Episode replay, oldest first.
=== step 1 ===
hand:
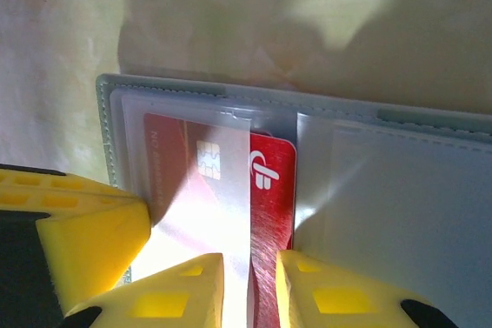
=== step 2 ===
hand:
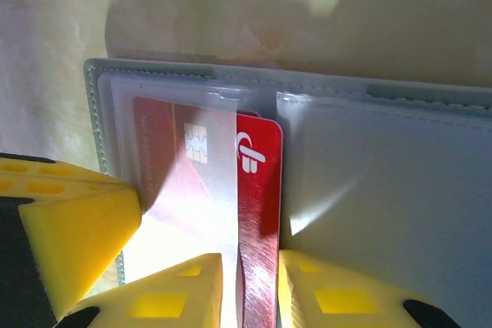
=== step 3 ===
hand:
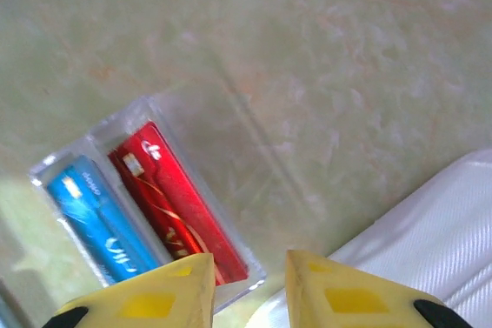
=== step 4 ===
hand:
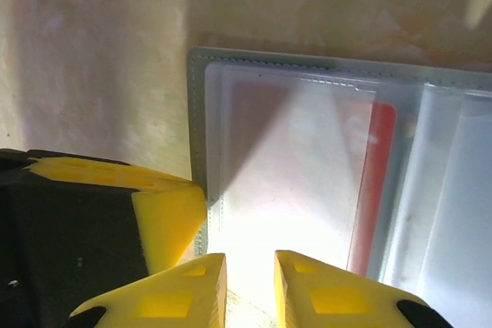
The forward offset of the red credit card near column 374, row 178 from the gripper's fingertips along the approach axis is 0.014 m.
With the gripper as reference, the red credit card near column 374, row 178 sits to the right.
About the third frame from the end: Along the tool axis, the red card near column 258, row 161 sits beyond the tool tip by 0.008 m.
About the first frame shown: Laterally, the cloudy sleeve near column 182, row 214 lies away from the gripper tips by 0.024 m left.
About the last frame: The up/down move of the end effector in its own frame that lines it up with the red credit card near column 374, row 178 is 0.020 m up.
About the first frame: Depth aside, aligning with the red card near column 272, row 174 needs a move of 0.006 m right and 0.024 m up.
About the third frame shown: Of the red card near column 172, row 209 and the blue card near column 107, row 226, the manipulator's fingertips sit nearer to the red card.
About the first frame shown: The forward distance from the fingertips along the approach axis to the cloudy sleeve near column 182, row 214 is 0.028 m.
